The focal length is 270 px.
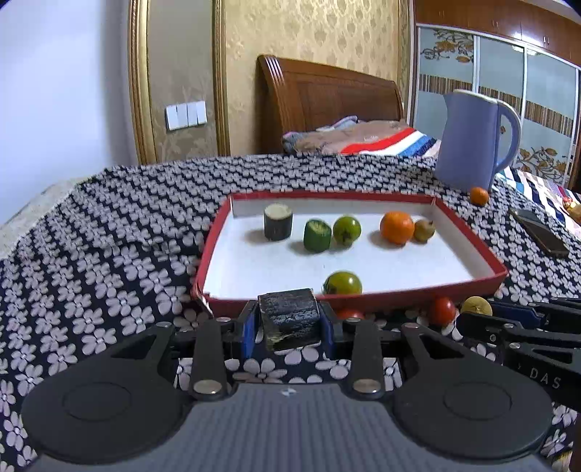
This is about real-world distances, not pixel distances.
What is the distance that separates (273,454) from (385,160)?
27.45 inches

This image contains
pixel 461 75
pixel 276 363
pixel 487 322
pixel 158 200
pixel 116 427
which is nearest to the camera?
pixel 116 427

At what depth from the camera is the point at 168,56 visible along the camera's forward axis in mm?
743

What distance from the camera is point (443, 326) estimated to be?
215 mm

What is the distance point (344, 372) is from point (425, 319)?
0.10 meters

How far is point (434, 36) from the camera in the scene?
236.9 cm

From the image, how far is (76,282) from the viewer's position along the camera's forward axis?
0.837 feet

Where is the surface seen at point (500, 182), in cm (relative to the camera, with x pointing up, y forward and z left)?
(17.3, 59.9, -62.1)

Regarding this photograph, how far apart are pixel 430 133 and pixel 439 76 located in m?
0.82

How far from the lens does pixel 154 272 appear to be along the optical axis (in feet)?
0.91

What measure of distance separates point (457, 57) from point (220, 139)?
3309 millimetres

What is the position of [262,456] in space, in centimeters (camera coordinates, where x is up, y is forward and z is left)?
(-4.1, 4.0, 0.5)

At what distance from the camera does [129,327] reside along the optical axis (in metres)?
0.21

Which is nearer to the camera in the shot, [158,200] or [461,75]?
[158,200]

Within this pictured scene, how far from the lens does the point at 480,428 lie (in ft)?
0.12

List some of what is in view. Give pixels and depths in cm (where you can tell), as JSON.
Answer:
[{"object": "dark cylinder", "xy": [277, 221], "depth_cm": 31.2}, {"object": "green chunk", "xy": [316, 235], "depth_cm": 30.2}, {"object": "dark block", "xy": [289, 318], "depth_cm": 12.8}, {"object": "red tray", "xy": [468, 279]}, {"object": "green tomato", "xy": [346, 230], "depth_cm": 30.6}, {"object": "small brown fruit", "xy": [424, 230], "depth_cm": 32.1}]

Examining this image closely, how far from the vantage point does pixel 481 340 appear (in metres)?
0.14

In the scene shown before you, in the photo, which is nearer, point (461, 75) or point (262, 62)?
point (262, 62)
